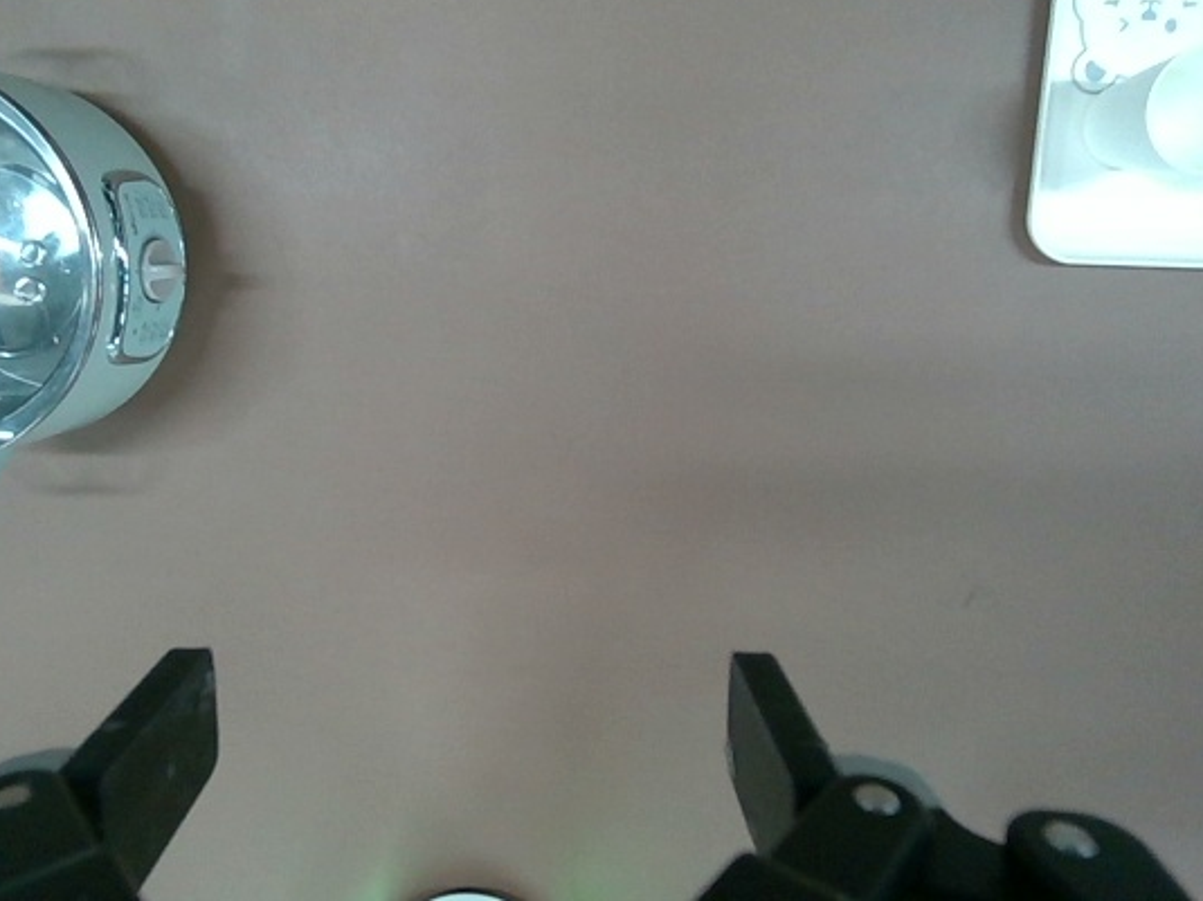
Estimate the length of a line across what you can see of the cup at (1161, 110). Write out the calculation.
Real span ≈ 6.9 cm
Opposite edges: (1161, 64), (1161, 171)
Span in the image = 171 − 64 = 107 px
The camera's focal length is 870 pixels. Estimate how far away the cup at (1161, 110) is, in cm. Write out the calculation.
Distance from the camera = focal length × real span ÷ span in the image = 870 × 6.9 ÷ 107 = 56.1 cm
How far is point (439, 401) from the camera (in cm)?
64.7
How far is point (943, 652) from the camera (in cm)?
66.1
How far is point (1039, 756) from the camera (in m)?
0.67
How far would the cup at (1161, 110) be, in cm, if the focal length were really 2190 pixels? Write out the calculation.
Distance from the camera = focal length × real span ÷ span in the image = 2190 × 6.9 ÷ 107 = 141.2 cm
